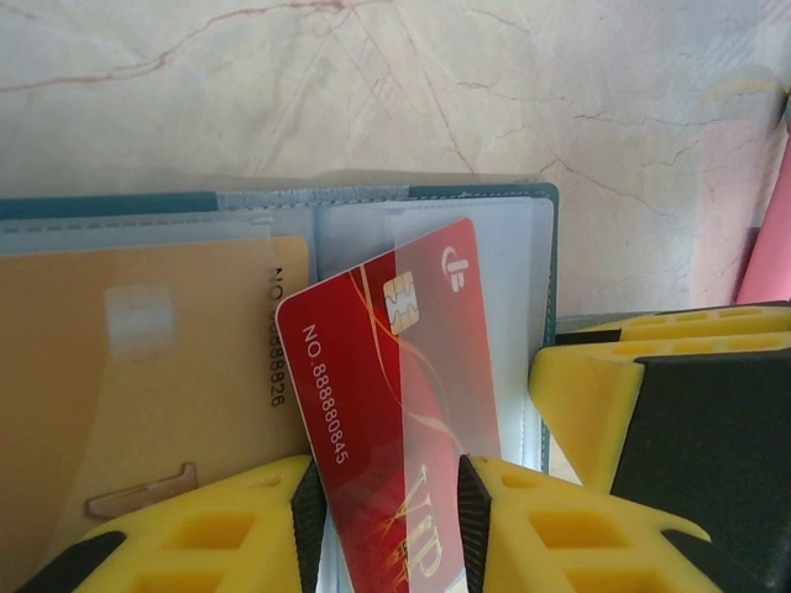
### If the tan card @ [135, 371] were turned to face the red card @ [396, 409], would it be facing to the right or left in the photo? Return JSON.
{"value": "right"}

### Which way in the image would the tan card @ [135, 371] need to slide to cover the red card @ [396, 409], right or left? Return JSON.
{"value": "right"}

